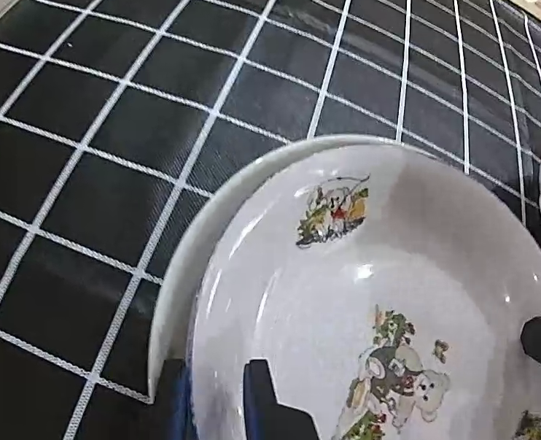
deeper object, the spot at pixel (438, 138) vs the spot at pixel (472, 299) = spot at pixel (438, 138)
estimated depth of the spot at pixel (80, 78) (mm) = 213
sensor-to-spot at pixel (372, 377) distance (mm) = 156
distance the spot at pixel (406, 134) to the spot at pixel (438, 138) (mm) = 26
depth at the spot at pixel (406, 134) (mm) = 259
